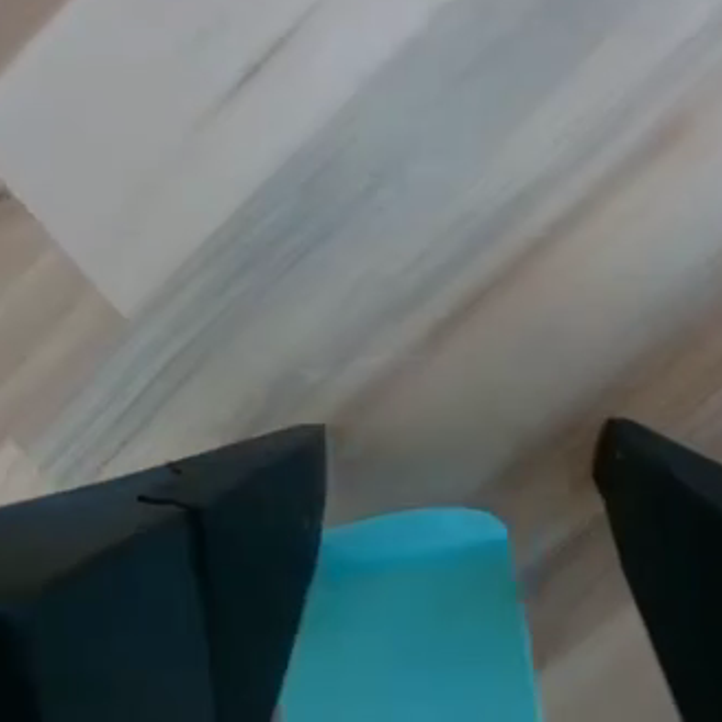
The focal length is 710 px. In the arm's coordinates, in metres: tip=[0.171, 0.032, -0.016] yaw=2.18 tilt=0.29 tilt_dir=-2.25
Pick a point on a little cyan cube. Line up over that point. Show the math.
Little cyan cube: at (415, 606)
Spot straight below the gripper: (465, 454)
Offset right in the image ≈ -0.007 m
Offset up in the image ≈ -0.023 m
Image right, in the arm's axes = (cos(yaw), sin(yaw)) = (cos(2.18), sin(2.18)) = (-0.572, 0.820)
Image up, in the arm's axes = (-sin(yaw), cos(yaw)) = (-0.820, -0.572)
Move = offset right * image right + offset up * image up = -0.007 * (-0.572, 0.820) + (-0.023) * (-0.820, -0.572) = (0.023, 0.007) m
Goal = tip + move = (0.171, 0.032) + (0.023, 0.007) = (0.194, 0.039) m
Length of the move = sqrt(0.023^2 + 0.007^2) = 0.024 m
Lined up already (within 0.02 m)? 0.024 >= 0.02, so no
